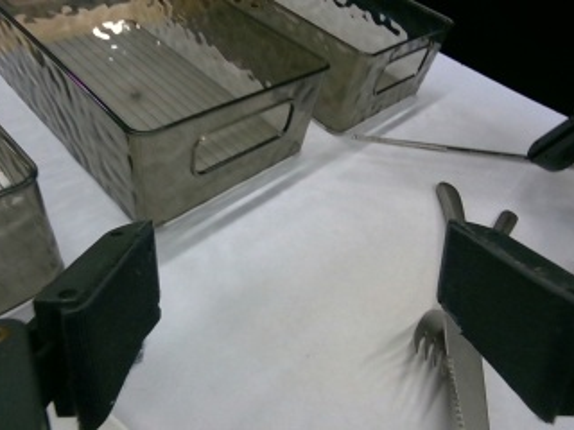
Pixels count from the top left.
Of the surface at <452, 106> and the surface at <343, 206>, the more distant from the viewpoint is the surface at <452, 106>.
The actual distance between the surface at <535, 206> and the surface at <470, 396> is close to 21 centimeters.
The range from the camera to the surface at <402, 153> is 35 centimeters.
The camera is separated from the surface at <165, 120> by 31 centimeters.
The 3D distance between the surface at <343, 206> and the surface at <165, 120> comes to 16 centimeters.
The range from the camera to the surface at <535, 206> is 34 centimeters.
